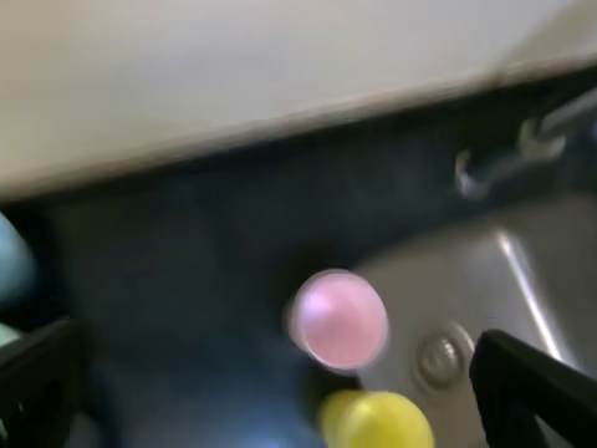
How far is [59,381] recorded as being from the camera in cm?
8.7

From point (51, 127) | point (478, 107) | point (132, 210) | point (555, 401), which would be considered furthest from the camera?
point (478, 107)

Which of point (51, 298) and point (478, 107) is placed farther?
point (478, 107)

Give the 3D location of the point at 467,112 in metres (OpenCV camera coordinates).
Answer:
(0.228, -0.152, 0.573)

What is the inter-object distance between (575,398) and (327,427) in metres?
0.341

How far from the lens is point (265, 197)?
0.448 metres

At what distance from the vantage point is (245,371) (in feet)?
1.261

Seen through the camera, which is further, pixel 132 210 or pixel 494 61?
pixel 494 61

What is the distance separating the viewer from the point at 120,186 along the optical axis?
364 mm

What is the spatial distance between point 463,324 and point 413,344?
0.071 meters

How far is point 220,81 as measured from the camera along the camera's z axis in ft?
0.922

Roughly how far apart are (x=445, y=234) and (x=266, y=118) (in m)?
0.282

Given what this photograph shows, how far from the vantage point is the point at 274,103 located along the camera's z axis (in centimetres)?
33.9

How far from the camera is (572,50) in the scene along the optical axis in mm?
511

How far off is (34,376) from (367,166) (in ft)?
1.519

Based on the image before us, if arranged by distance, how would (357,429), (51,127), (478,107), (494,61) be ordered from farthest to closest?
(478,107) → (494,61) → (357,429) → (51,127)

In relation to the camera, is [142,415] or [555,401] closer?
[555,401]

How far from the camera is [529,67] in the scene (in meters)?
0.506

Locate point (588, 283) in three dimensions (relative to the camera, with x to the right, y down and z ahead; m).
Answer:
(0.380, 0.078, 0.567)

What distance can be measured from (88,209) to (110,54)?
7.38 inches

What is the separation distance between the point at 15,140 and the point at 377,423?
346 millimetres

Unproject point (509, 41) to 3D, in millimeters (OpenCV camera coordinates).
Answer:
(206, -180, 416)

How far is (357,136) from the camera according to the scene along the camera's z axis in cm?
50.0
